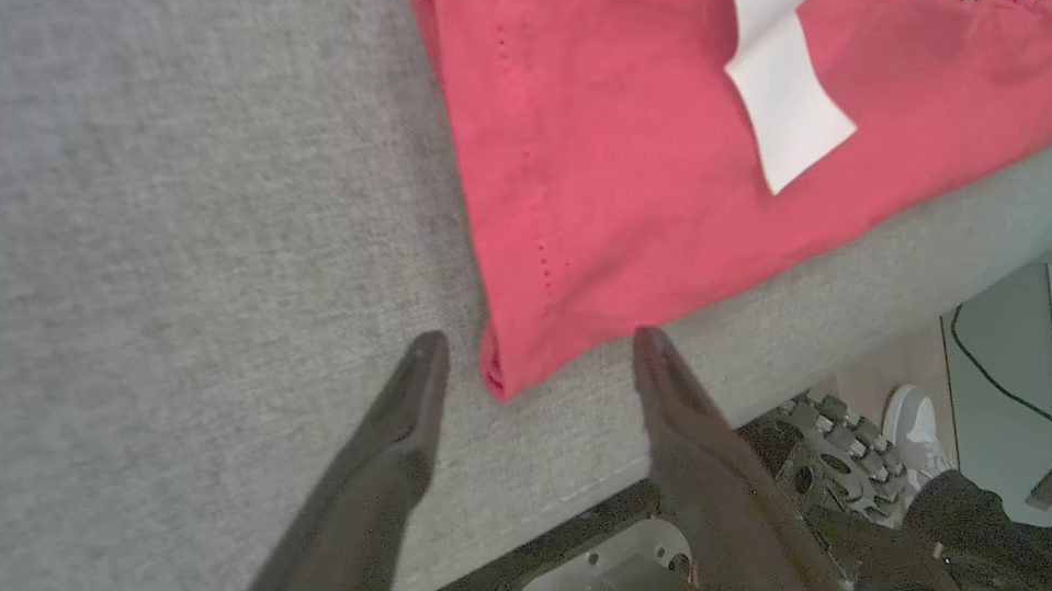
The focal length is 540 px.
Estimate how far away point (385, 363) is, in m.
0.109
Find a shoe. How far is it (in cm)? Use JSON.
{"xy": [918, 418], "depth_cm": 76.5}
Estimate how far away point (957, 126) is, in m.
0.185
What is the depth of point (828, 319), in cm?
19.2
